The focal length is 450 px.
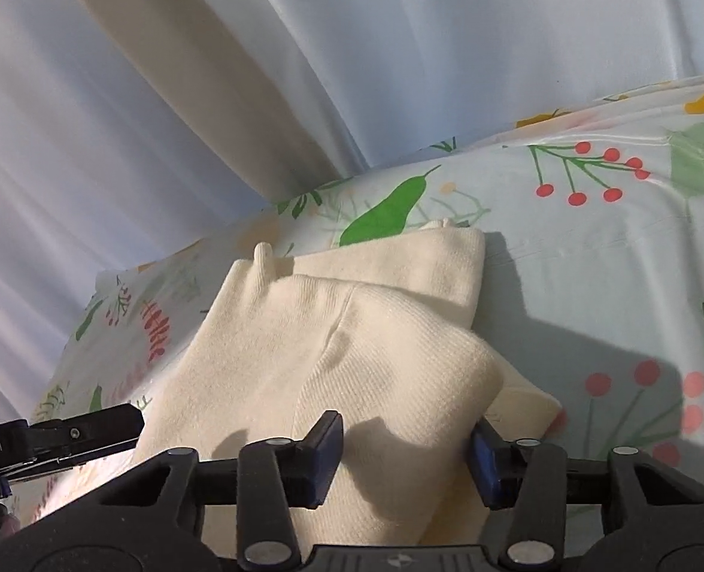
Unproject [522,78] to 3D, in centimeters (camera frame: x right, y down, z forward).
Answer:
(14.8, -19.1, 35.2)

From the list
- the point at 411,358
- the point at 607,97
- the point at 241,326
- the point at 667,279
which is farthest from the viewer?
the point at 607,97

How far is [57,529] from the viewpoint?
0.053 m

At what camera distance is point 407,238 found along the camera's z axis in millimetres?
277

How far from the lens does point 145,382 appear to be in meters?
0.418

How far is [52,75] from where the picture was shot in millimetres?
400

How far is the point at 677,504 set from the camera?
0.191 ft

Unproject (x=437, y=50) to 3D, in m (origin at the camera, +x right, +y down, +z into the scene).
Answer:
(0.069, -0.208, 0.349)

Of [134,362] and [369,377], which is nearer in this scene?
[369,377]

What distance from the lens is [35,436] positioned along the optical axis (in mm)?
154

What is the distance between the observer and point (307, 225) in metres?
0.394

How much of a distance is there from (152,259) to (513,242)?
58.1 centimetres

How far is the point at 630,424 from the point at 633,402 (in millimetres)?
10

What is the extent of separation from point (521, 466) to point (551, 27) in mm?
360

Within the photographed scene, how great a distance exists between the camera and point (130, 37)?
0.351 meters

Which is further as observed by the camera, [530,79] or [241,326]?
[530,79]

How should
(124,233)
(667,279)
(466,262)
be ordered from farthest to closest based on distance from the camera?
1. (124,233)
2. (466,262)
3. (667,279)

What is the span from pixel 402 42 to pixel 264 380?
0.302 m

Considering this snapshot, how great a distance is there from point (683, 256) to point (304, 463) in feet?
0.650

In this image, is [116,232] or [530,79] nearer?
[530,79]

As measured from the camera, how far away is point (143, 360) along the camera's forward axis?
1.479ft

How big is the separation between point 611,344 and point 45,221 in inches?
32.07

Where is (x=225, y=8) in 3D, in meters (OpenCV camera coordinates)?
(-0.123, -0.256, 0.345)
